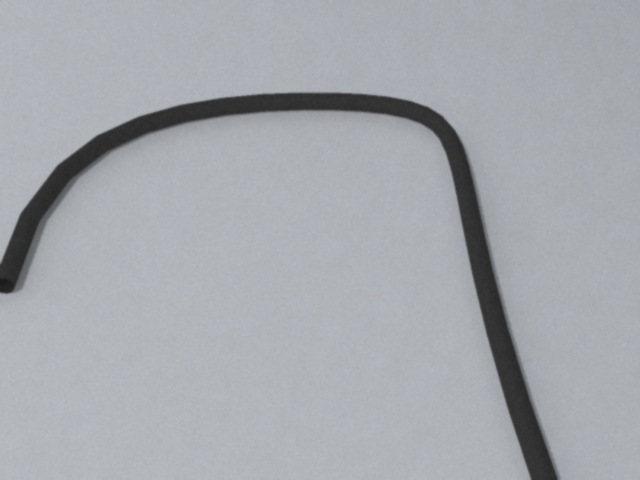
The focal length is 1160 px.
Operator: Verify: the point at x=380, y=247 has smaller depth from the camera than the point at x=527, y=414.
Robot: no
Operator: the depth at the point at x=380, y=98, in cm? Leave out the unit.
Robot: 41.0
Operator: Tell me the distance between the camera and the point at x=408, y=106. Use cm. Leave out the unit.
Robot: 40.8
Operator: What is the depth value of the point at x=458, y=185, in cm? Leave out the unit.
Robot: 37.6
